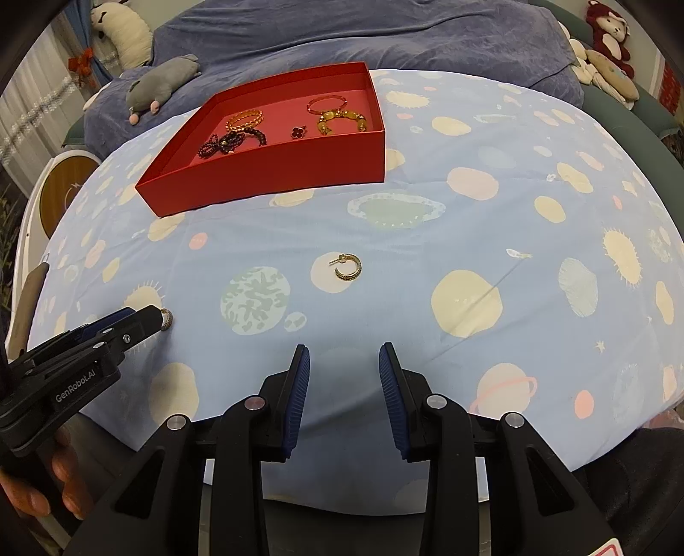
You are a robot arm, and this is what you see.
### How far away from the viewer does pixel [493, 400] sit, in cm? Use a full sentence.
Seen from the camera, pixel [493, 400] lies at a depth of 11.9 cm.

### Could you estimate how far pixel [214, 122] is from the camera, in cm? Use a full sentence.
From the viewpoint of this photo, pixel [214, 122] is 31.5 cm away.

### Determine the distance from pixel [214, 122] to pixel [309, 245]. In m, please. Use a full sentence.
Taking depth into account, pixel [214, 122] and pixel [309, 245] are 0.315 m apart.

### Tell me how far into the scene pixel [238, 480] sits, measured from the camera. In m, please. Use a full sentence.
In this image, the depth of pixel [238, 480] is roughly 0.047 m.

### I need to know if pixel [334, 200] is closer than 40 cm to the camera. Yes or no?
Yes.

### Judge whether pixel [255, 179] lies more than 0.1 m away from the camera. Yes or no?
Yes.

